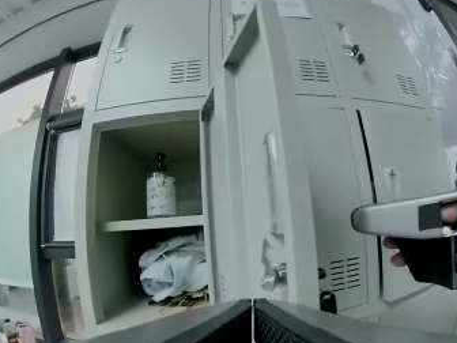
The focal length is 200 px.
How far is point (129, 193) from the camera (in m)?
0.52
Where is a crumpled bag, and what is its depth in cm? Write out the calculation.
Pixel: (173, 266)
Edge pixels: (168, 241), (180, 296)
Size in the image = √((180 − 168)² + (296 − 241)²) = 56 px
Physical size ≈ 13.5 cm
Depth = focal length × physical size ÷ size in the image = 200 × 13.5 ÷ 56 = 48.2 cm
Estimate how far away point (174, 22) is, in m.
0.42
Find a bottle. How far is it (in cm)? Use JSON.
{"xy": [162, 185], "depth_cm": 47.1}
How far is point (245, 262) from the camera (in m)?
0.23
